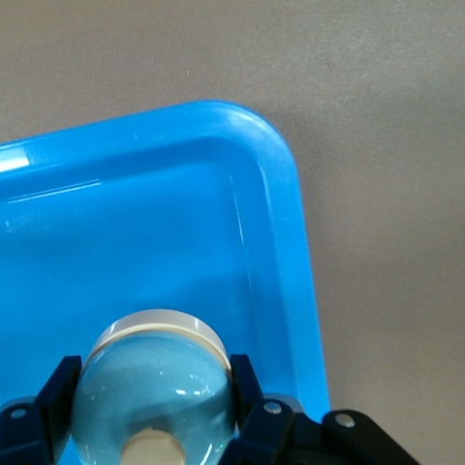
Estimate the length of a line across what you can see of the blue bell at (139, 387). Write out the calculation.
True span ≈ 5.3 cm
Endpoints: (77, 387), (232, 387)
Apparent span = 232 − 77 = 155 px
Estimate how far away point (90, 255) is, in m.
0.19
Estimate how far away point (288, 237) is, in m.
0.16
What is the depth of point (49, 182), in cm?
17.0
